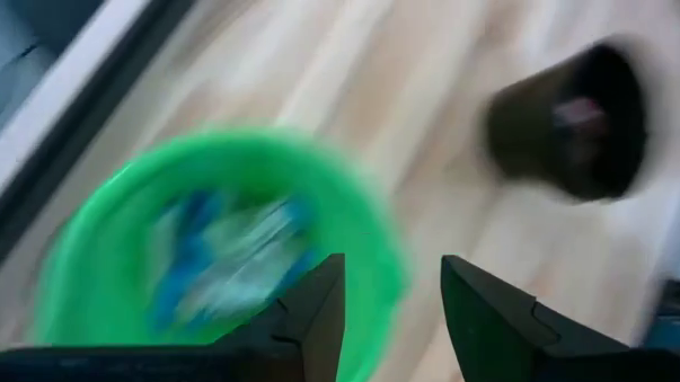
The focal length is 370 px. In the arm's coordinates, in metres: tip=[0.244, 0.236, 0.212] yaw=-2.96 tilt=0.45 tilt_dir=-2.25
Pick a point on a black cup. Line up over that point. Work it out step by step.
Black cup: at (542, 141)
Where the gripper would land: (295, 218)
Offset right in the picture ≈ 0.214 m
Offset up in the picture ≈ 0.062 m
Picture right, in the arm's axes = (cos(yaw), sin(yaw)) = (cos(-2.96), sin(-2.96)) = (-0.984, -0.181)
Picture up, in the arm's axes = (-sin(yaw), cos(yaw)) = (0.181, -0.984)
Move = offset right · picture right + offset up · picture up = 0.214 · (-0.984, -0.181) + 0.062 · (0.181, -0.984) = (-0.199, -0.100) m
Target = tip + move = (0.244, 0.236) + (-0.199, -0.100) = (0.045, 0.136) m
Length of the move = √((-0.199)² + (-0.100)²) = 0.223 m
Already lined up (within 0.02 m)? 0.223 ≥ 0.02, so no
